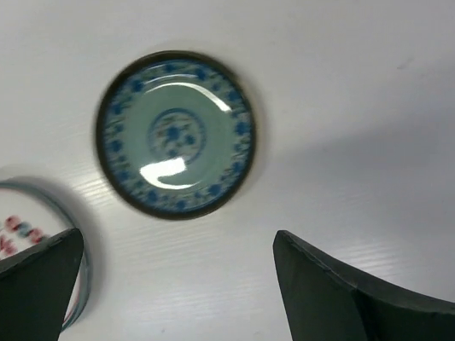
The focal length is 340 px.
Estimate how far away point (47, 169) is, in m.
0.356
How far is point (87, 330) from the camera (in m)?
0.377
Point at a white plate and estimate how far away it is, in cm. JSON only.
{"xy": [0, 218], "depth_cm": 36.2}
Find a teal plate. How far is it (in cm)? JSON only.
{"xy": [177, 126], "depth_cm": 31.0}
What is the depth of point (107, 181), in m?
0.319
